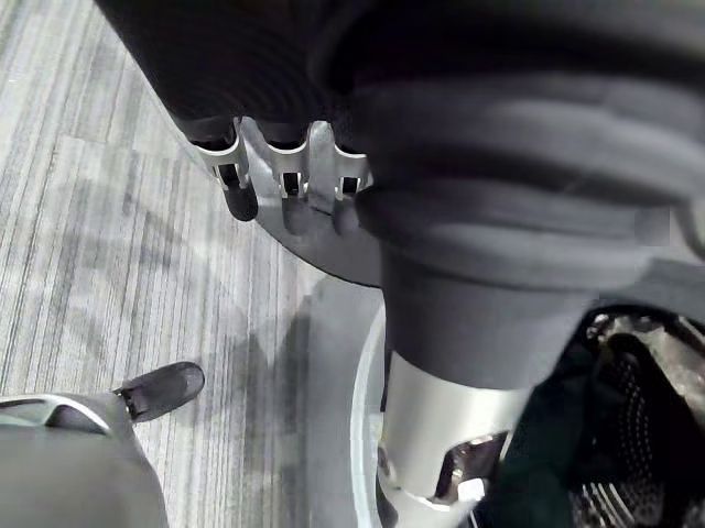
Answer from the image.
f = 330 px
Query: From this vantage point, how far off is point 389,389, in cm?
Result: 9.0 centimetres
Query: Point 47,251 or point 440,284: which one is nearer the camera?
Result: point 440,284
Query: Let me know the depth of point 419,473. [cm]
Result: 8.6 centimetres
Query: How far do you reckon point 440,284 is from point 419,473, in cm?
Result: 5.5 centimetres
